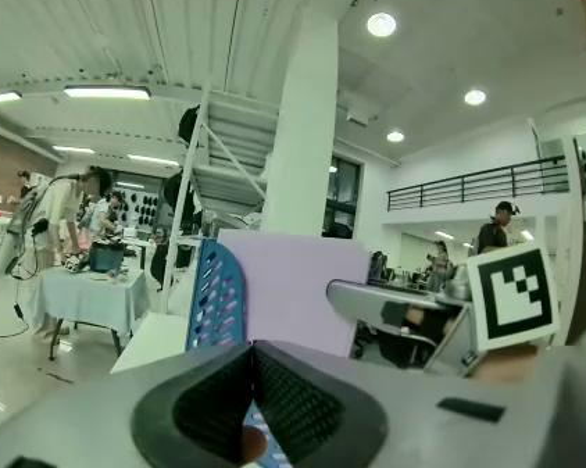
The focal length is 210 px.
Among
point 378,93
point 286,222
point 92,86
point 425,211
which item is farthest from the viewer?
point 425,211

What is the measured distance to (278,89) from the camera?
224.5 centimetres

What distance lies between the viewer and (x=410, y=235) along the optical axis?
23.707ft

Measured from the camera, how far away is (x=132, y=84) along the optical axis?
1872mm

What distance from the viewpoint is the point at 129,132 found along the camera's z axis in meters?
3.176

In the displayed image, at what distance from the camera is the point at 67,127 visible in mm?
2552

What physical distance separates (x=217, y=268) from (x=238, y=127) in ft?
4.499

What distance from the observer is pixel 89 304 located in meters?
0.872

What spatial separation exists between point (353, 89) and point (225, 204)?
5558 mm

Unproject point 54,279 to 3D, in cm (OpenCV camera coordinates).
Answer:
(-143.2, 28.9, 75.9)

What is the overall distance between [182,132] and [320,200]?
0.858 meters

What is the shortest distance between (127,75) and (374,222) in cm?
755.5

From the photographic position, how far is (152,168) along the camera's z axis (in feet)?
13.251

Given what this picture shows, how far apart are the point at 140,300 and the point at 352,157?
7.498 m

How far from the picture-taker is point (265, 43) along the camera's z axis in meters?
1.577

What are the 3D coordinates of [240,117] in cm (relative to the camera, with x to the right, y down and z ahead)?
(-31.7, -77.4, 124.6)

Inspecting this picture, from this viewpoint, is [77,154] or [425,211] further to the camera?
[425,211]

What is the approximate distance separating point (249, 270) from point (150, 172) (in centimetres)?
515.4

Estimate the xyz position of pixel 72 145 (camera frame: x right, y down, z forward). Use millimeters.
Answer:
(-4717, -2062, 2844)

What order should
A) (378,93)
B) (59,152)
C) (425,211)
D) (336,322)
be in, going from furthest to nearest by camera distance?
(425,211)
(378,93)
(59,152)
(336,322)

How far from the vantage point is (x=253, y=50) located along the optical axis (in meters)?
1.656

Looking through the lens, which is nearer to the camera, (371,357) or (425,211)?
(371,357)

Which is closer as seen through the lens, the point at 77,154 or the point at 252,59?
the point at 252,59
